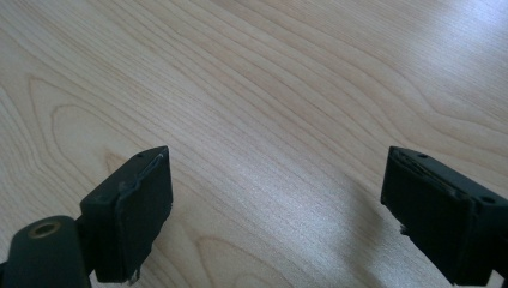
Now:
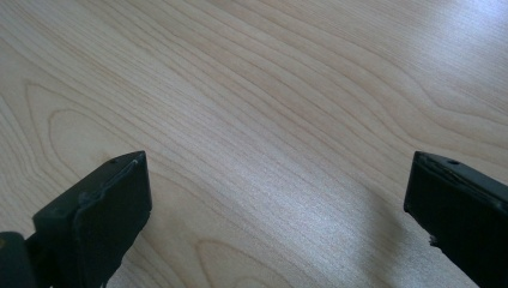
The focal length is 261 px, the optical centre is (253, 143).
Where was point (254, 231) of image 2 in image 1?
[254, 229]
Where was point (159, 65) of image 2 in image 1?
[163, 63]
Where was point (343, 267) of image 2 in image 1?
[340, 265]
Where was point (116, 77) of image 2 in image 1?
[120, 74]
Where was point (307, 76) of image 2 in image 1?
[308, 78]
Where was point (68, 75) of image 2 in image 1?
[72, 70]
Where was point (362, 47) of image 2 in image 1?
[363, 51]
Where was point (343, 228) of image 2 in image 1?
[341, 228]
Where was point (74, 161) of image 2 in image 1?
[77, 156]
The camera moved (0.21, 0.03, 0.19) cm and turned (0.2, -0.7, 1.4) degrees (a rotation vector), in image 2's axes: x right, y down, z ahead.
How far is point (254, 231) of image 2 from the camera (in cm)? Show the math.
In image 1: (254, 229)
Lens distortion: small
With the camera's turn undone = (254, 229) rotated by (-0.2, 0.7, -1.4) degrees = (259, 230)
Shift in x = 259 − 254 = 5 px, too small to triangulate
Depth by eye ≈ 10.2 cm
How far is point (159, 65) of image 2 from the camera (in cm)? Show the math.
In image 1: (163, 63)
Lens distortion: small
With the camera's turn undone = (163, 63) rotated by (-0.2, 0.7, -1.4) degrees = (165, 66)
Shift in x = 165 − 159 = 6 px, too small to triangulate
Depth by eye ≈ 14.4 cm
